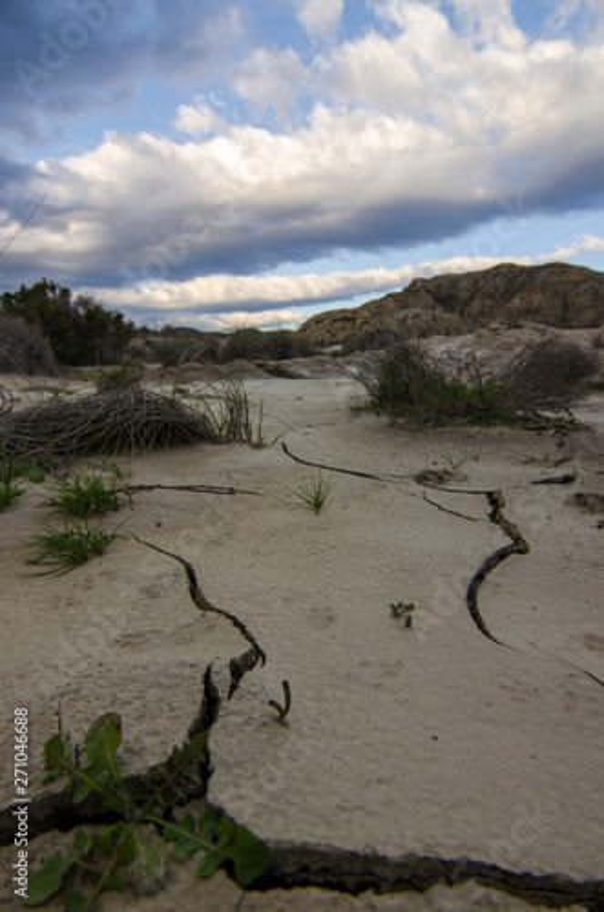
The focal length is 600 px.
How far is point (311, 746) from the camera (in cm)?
66.6
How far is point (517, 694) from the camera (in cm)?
75.0
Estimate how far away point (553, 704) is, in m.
0.735
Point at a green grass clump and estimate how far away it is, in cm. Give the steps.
Location: (68, 546)
Endpoints: (26, 560), (117, 528)
Size in the image = sqrt((117 - 26)^2 + (560 - 528)^2) = 96 px
True size ≈ 16.9 cm
Depth = focal length * true size / size in the image = 600 * 16.9 / 96 = 105.6 cm
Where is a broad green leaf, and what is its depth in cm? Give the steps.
Location: (104, 743)
Endpoints: (101, 770), (106, 714)
Size in the image = sqrt((106 - 101)^2 + (770 - 714)^2) = 56 px
True size ≈ 5.8 cm
Depth = focal length * true size / size in the image = 600 * 5.8 / 56 = 62.1 cm
